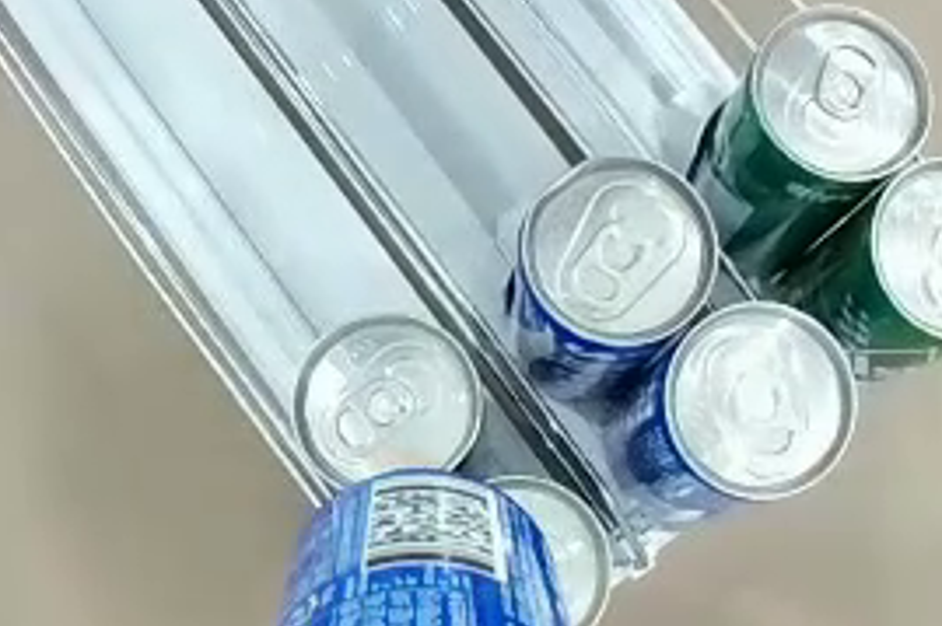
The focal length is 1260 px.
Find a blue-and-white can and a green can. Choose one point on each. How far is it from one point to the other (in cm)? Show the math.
Blue-and-white can: pixel (614, 246), depth ~ 32.5 cm
Green can: pixel (824, 117), depth ~ 32.5 cm
Difference across the image ~ 7.1 cm
Depth difference = 32.5 - 32.5 = 0.0 cm
Straight-line distance = sqrt(difference across the image**2 + depth difference**2) = sqrt(7.1**2 + 0.0**2) = 7.1 cm
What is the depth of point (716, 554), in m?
0.459
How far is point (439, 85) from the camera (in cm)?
46.7
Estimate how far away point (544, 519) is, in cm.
33.6
